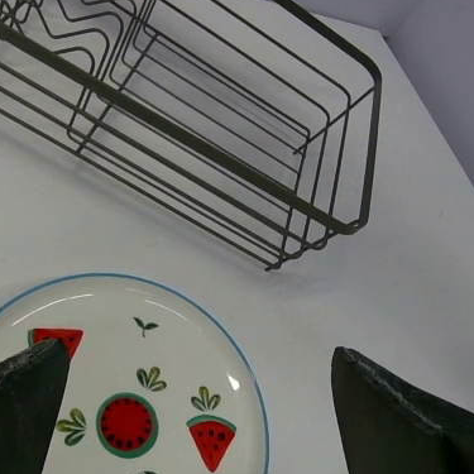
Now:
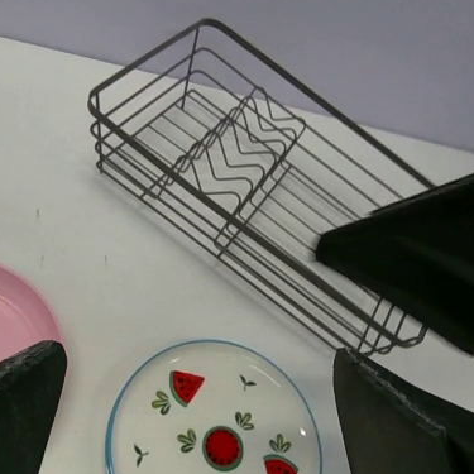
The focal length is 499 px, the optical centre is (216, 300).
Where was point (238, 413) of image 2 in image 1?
[140, 371]
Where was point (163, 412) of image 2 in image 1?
hidden
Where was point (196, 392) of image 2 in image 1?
[73, 354]
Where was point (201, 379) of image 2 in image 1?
[78, 334]
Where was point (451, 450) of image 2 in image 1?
on the gripper
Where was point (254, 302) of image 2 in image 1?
[139, 214]
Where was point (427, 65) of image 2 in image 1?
out of view
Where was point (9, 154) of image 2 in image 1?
out of view
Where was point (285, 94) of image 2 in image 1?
out of view
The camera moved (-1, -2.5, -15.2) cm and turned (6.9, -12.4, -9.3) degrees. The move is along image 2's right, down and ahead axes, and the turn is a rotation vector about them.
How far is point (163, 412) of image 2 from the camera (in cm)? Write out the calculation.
Same point in image 1: hidden, so can't triangulate
Depth by eye ≈ 46.3 cm
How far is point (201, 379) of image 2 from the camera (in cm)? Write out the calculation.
Same point in image 1: (78, 334)
Lens distortion: small
Without the rotation = (78, 334) rotated by (-6.9, 12.4, 9.3) degrees = (180, 379)
Parallax in x = 180 − 201 = -21 px
Pixels from centre = 180 − 216 = -36 px
Depth = (focal length × move right − pixels from centre × move ahead) ÷ parallax = (499 × (-1) − (-36) × (-15.2)) ÷ (-21) = (-499 − 547.2) ÷ (-21) = -1046.2 ÷ (-21) = 49.8 cm
